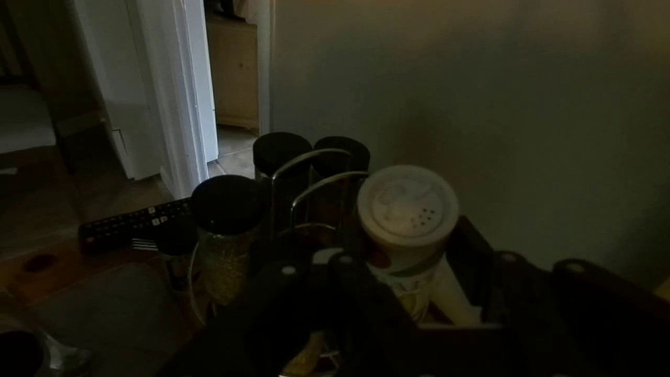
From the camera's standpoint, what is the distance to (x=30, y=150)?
1237 mm

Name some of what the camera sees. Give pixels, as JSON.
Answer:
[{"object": "wire handle", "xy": [335, 177]}]

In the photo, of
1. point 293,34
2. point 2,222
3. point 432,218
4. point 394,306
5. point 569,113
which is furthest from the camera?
point 2,222

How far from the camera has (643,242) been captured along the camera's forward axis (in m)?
0.28

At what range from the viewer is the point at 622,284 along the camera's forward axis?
0.11 metres

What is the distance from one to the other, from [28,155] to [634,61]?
1.55 meters

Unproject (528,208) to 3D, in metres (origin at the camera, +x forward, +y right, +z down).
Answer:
(0.347, 0.173, 0.017)

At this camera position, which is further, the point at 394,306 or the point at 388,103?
the point at 388,103

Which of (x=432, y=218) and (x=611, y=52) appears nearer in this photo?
(x=432, y=218)

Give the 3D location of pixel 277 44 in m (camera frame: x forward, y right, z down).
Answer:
(0.590, -0.093, -0.224)

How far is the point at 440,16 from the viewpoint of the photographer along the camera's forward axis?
1.172ft

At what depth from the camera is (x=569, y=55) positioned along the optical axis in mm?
282

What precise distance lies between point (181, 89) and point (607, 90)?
138.4 cm

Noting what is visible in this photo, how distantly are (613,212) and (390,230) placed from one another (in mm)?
233

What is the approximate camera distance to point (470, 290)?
14.1 centimetres

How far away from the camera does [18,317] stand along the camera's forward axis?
1.274ft

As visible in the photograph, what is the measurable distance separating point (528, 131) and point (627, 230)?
0.342 ft

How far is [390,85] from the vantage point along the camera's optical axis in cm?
43.9
